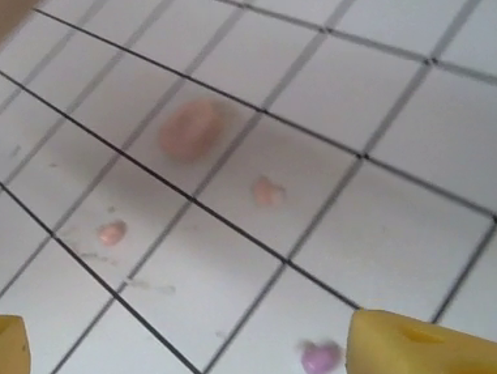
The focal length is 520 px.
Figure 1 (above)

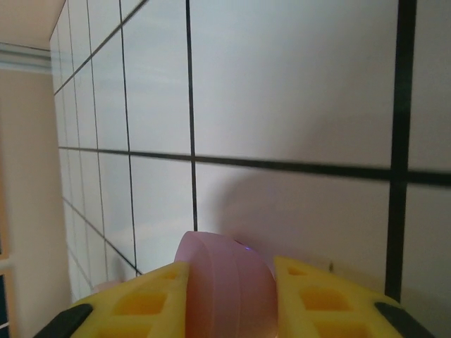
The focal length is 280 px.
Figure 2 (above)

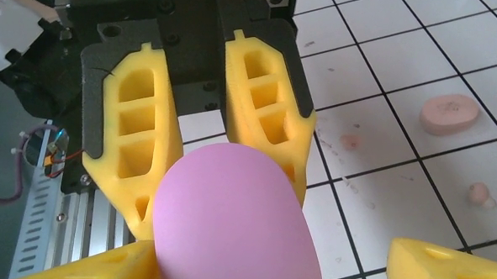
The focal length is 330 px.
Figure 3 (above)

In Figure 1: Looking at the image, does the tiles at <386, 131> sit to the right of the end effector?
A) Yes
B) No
A
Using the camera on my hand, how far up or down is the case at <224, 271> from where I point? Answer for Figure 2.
0.007 meters up
